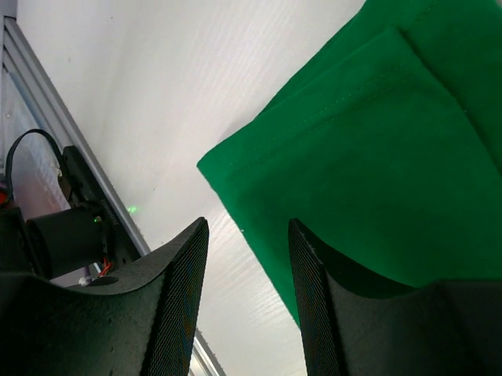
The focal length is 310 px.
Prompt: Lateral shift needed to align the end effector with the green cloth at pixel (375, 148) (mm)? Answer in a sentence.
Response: To line the gripper up with the green cloth at pixel (375, 148), it needs to move 55 millimetres right.

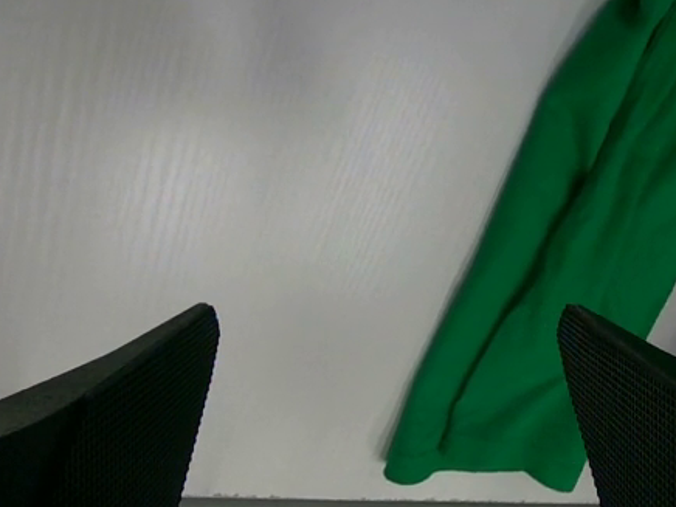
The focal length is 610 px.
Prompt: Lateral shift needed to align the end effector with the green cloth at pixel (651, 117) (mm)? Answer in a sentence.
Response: To line the gripper up with the green cloth at pixel (651, 117), it needs to move 136 millimetres right.

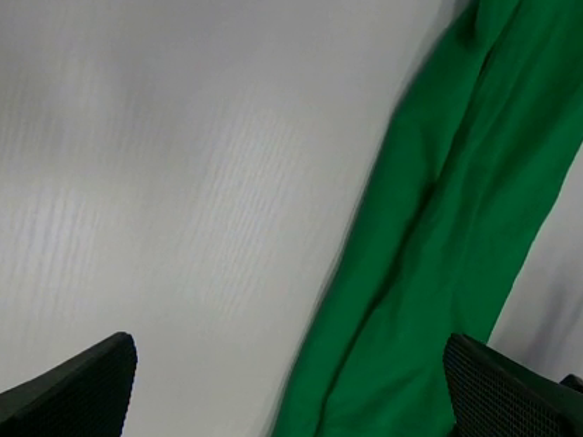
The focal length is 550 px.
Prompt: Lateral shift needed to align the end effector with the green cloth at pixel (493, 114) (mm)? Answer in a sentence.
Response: To line the gripper up with the green cloth at pixel (493, 114), it needs to move 117 millimetres right.

